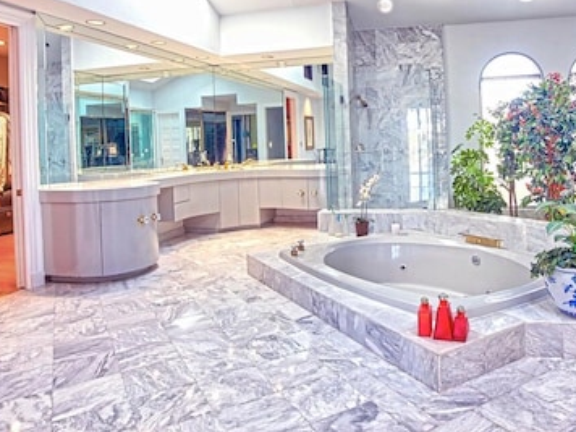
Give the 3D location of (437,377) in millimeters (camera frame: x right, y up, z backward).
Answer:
(682, -724, -2241)

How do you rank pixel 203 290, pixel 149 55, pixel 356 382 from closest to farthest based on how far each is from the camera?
pixel 356 382 → pixel 203 290 → pixel 149 55

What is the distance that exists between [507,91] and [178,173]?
429 centimetres

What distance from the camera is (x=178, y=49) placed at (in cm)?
578

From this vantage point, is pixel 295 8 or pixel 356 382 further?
pixel 295 8

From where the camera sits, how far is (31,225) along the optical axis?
4399mm

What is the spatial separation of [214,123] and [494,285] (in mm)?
4376

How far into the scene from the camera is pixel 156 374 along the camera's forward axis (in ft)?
8.69

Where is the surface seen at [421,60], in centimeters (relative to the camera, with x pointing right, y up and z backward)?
(179, 208, -628)

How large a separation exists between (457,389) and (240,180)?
493 centimetres

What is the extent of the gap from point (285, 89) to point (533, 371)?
17.4 ft

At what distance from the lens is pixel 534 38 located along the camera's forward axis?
577cm

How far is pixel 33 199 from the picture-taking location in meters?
4.37

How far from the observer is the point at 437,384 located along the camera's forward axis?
224cm

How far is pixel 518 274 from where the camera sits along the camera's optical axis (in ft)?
11.4

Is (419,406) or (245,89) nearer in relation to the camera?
(419,406)

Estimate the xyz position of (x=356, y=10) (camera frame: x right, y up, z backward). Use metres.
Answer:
(0.87, 2.58, -5.92)

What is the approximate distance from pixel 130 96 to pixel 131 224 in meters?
1.95

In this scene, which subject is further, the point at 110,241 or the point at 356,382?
the point at 110,241

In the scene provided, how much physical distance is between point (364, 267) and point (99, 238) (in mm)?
2287

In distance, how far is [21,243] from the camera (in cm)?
443

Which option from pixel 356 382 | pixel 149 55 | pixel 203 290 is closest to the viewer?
pixel 356 382

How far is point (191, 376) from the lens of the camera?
2.60 meters
